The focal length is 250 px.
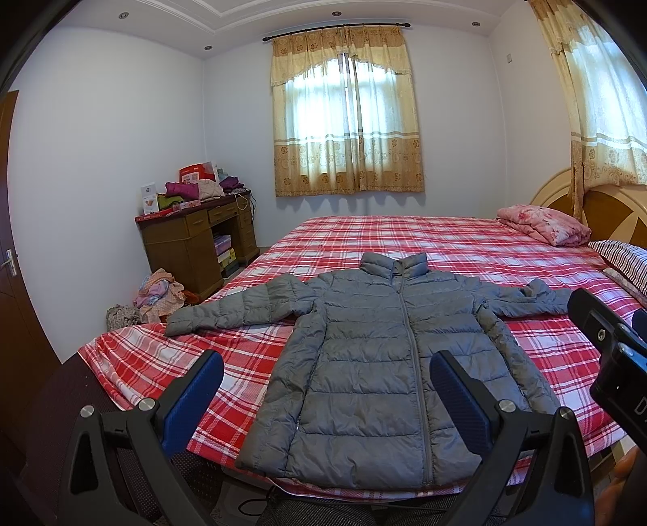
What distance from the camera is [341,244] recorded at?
101.6 centimetres

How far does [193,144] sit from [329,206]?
1633 millimetres

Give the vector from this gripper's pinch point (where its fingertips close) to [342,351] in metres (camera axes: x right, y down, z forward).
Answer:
(0.029, 0.090, 0.282)

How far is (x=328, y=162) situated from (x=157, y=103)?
70.57 inches

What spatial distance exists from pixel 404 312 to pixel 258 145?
237.6 centimetres

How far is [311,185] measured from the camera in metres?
2.257

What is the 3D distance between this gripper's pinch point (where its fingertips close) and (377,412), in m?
0.241

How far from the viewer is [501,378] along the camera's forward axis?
305 mm

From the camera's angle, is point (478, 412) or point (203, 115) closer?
point (478, 412)

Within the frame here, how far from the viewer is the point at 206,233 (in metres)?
1.739

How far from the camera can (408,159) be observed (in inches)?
78.85

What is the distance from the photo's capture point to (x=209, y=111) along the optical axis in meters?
2.107

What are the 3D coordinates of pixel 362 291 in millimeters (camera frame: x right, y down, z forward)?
(92, 32, 615)

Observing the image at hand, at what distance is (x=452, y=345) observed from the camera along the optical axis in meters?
0.384

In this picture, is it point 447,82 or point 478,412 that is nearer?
point 478,412

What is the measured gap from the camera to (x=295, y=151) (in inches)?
84.74

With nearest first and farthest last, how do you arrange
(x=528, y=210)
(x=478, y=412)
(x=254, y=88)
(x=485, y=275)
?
1. (x=478, y=412)
2. (x=485, y=275)
3. (x=528, y=210)
4. (x=254, y=88)

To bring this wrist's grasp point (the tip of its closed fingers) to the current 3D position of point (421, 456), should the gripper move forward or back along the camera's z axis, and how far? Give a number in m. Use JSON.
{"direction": "forward", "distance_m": 0.103}

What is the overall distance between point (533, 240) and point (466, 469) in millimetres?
1230

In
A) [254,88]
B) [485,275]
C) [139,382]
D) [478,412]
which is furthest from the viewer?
[254,88]

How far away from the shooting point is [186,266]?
5.358ft

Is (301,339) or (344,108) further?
(344,108)

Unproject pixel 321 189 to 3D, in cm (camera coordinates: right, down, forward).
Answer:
(-4.2, -84.3, 225.8)

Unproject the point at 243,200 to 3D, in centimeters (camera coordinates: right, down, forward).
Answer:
(-80.6, -76.0, 225.1)

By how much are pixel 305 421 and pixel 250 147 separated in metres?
2.588

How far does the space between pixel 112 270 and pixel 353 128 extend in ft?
7.743

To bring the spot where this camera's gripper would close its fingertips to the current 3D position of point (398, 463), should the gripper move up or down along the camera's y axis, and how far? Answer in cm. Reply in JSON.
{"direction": "down", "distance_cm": 18.9}
